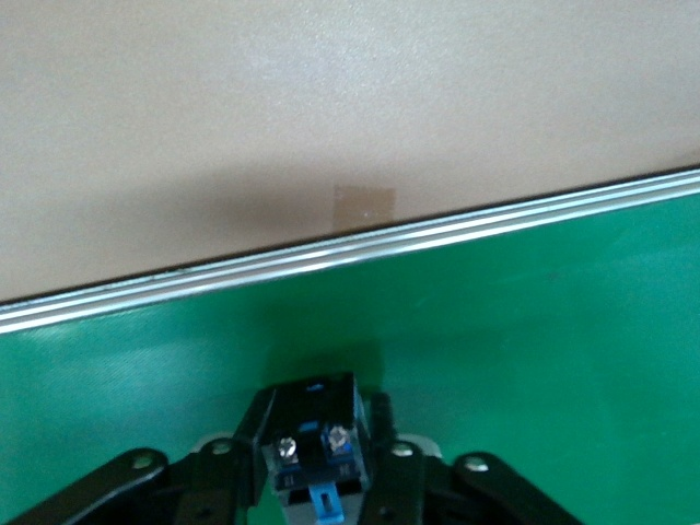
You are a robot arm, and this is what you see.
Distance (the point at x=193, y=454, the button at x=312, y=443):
0.034 meters
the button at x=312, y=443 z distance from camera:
0.127 meters
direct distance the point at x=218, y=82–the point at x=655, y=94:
0.200 meters
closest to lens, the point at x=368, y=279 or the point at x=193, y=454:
The point at x=193, y=454
